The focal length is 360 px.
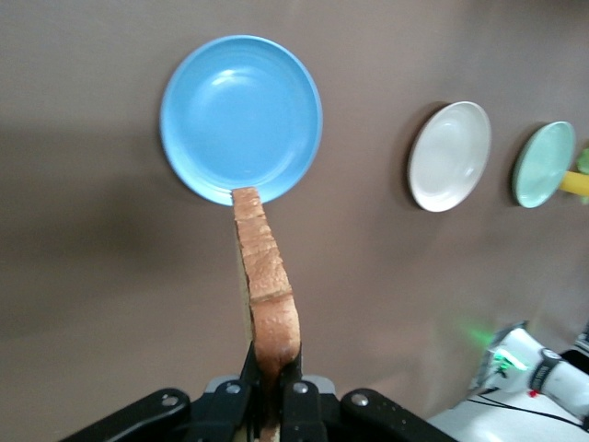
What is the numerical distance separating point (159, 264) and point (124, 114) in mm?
189

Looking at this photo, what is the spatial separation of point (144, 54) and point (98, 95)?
6.2 cm

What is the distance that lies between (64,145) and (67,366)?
28.2cm

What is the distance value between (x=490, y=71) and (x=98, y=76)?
621 mm

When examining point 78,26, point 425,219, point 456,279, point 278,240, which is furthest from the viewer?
point 456,279

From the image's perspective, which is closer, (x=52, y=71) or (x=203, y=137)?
(x=52, y=71)

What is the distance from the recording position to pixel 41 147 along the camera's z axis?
1.163 feet

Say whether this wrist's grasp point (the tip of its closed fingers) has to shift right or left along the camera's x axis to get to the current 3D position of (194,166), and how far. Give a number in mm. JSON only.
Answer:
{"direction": "left", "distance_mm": 113}

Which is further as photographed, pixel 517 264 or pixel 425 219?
pixel 517 264

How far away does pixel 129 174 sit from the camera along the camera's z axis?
15.90 inches

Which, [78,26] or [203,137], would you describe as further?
[203,137]

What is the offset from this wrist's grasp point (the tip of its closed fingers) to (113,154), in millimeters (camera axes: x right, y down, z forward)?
(-191, -140, 224)

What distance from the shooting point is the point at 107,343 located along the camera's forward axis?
0.47 meters

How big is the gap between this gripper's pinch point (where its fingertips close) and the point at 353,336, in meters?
0.59

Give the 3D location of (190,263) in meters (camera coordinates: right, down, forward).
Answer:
(-0.145, 0.053, 0.484)

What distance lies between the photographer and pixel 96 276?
42.8cm

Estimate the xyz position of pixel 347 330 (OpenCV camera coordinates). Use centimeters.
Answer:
(9.8, 20.8, 70.4)

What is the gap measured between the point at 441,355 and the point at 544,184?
500 mm

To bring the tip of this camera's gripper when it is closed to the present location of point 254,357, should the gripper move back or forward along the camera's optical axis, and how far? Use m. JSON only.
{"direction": "back", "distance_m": 0.027}

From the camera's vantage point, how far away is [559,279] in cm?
115.2

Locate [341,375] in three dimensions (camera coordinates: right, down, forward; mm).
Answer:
(93, 317, 751)

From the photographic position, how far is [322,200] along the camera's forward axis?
0.55m

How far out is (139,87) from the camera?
1.235ft

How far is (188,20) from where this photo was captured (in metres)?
0.38

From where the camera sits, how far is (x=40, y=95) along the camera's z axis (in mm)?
339

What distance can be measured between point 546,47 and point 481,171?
0.27 metres

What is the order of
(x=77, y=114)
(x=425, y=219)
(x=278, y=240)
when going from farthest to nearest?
(x=425, y=219) > (x=278, y=240) > (x=77, y=114)
